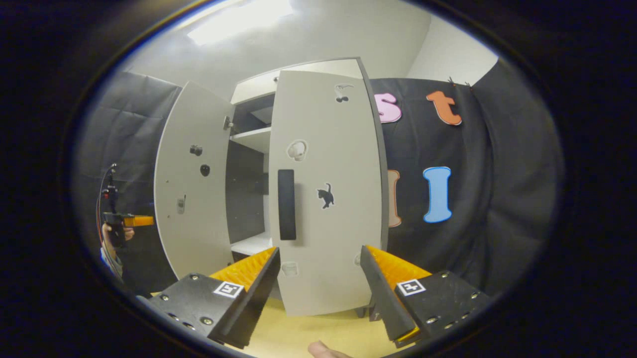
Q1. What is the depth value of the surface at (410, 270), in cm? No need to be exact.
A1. Approximately 9 centimeters.

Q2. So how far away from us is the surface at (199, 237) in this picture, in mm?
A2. Estimated at 325 millimeters.

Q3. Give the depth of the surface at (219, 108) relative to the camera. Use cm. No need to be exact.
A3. 41 centimeters, roughly.

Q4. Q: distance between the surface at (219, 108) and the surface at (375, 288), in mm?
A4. Roughly 624 millimeters.

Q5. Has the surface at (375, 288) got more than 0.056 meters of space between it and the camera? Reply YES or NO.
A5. YES

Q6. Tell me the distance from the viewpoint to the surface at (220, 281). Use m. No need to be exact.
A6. The surface at (220, 281) sits about 0.06 meters away.

